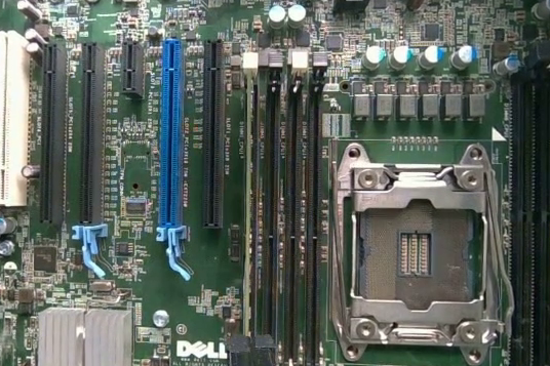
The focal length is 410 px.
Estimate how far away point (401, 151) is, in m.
0.194
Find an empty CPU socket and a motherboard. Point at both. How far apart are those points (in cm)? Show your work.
Empty CPU socket: pixel (416, 250), depth: about 19.1 cm
Motherboard: pixel (138, 162), depth: about 20.6 cm
Gap in the image plane: about 14.2 cm
Depth gap = 20.6 - 19.1 = 1.5 cm
Straight-line distance = sqrt(gap in the image plane^2 + depth gap^2) = sqrt(14.2^2 + 1.5^2) = 14.3 cm
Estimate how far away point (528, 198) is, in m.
0.187
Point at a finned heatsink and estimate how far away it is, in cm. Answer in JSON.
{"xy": [86, 352], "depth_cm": 19.7}
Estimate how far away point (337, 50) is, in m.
0.198
